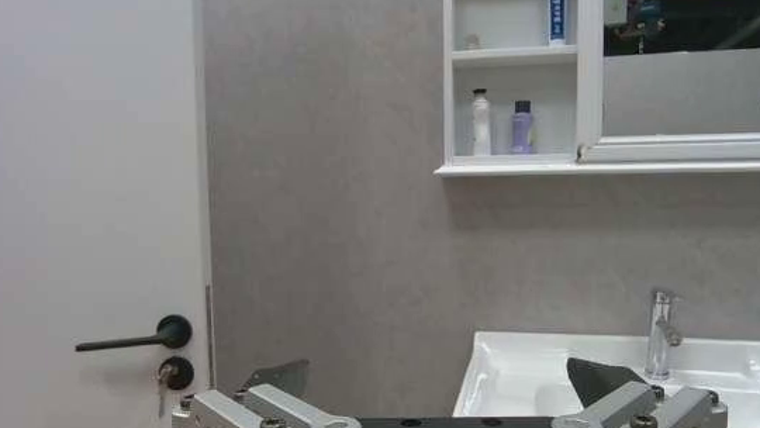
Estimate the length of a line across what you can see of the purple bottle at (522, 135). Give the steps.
Physical span ≈ 11.8 cm
Edges: (522, 100), (522, 154)
Apparent span = 154 - 100 = 54 px
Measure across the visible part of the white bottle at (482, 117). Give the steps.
Physical span ≈ 14.5 cm
Edges: (482, 89), (482, 155)
Apparent span = 155 - 89 = 66 px
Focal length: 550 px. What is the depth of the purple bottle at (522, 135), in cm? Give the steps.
Depth = focal length · physical span / apparent span = 550 · 11.8 / 54 = 120.2 cm
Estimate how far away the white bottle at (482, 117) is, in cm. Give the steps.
Depth = focal length · physical span / apparent span = 550 · 14.5 / 66 = 120.8 cm
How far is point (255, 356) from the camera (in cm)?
145.8
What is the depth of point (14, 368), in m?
0.852
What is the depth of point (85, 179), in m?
0.812
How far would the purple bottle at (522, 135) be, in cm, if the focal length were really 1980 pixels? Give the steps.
Depth = focal length · physical span / apparent span = 1980 · 11.8 / 54 = 432.7 cm
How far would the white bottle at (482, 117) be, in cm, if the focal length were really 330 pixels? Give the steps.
Depth = focal length · physical span / apparent span = 330 · 14.5 / 66 = 72.5 cm
